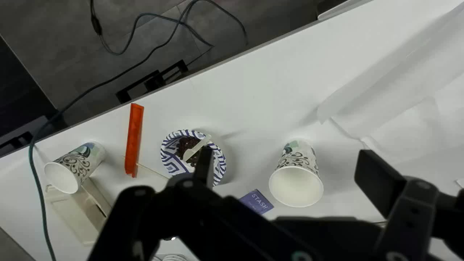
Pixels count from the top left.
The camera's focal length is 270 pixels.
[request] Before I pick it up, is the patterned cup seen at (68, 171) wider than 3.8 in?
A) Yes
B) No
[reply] B
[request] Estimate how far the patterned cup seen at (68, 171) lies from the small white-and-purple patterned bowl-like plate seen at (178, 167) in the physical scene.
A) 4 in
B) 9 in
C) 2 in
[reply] B
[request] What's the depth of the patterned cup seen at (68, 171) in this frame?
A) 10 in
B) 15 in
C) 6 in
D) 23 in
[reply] D
